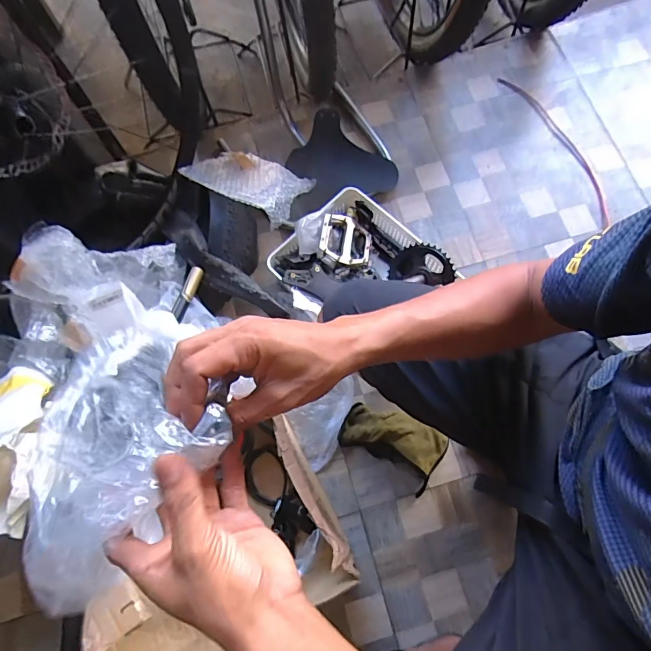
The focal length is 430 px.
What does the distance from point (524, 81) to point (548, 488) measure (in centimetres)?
99.1

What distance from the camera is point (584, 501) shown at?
42.8 cm

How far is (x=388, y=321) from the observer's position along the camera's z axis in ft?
1.198

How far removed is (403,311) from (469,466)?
513 millimetres

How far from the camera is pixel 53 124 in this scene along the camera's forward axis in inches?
26.13

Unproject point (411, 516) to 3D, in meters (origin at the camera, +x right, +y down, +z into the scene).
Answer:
(0.156, 0.344, 0.751)

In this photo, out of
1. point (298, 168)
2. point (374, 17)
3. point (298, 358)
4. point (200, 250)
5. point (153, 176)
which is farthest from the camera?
point (374, 17)

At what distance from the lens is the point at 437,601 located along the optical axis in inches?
27.79

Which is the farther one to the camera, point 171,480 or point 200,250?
point 200,250

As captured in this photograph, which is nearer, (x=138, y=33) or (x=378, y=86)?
(x=138, y=33)

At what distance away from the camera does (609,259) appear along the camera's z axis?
0.310 meters

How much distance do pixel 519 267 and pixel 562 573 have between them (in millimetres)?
304

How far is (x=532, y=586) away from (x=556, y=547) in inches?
1.84

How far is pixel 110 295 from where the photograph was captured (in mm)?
643

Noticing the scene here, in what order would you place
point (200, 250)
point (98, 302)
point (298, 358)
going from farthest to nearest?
point (200, 250) → point (98, 302) → point (298, 358)

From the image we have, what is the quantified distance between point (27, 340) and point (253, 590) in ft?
1.937

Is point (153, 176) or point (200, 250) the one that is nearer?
point (200, 250)

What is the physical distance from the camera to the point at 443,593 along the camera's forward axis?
70.6 centimetres

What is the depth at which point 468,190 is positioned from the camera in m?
0.950

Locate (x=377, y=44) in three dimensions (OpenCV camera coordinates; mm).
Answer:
(166, -882, 1376)

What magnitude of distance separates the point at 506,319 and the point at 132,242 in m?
0.725

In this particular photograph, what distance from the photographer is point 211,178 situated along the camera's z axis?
811mm

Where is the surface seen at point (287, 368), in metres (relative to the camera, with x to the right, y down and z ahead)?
(-0.027, 0.032, 0.312)
